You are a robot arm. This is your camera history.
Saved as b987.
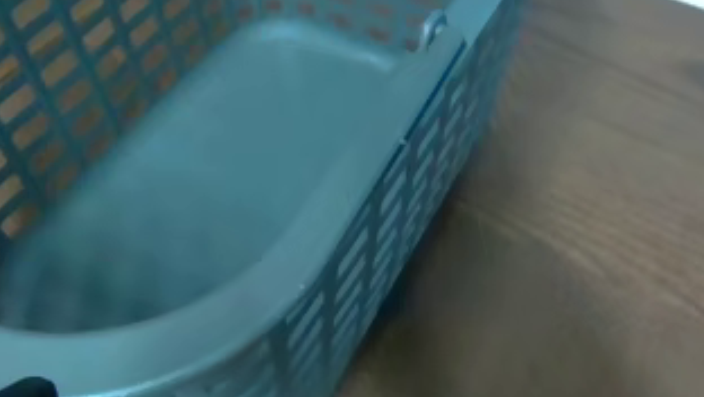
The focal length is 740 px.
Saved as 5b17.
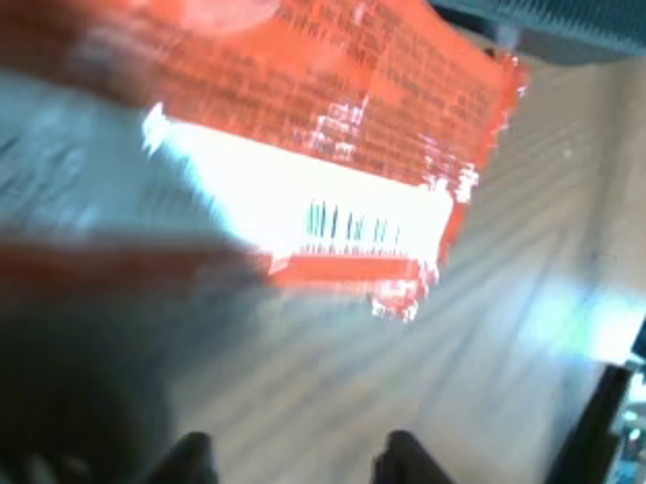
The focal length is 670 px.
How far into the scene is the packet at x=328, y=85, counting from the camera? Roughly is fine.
101mm
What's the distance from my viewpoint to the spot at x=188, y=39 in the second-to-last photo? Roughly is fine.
573mm
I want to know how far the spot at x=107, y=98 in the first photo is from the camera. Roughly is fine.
517mm
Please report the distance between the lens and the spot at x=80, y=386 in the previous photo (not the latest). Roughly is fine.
179mm
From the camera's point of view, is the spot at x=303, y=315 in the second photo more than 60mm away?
yes
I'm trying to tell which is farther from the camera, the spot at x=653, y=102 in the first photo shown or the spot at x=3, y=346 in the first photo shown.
the spot at x=653, y=102 in the first photo shown
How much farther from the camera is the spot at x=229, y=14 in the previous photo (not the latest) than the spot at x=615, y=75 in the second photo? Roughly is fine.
270mm
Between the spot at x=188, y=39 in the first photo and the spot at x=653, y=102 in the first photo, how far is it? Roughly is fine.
392mm
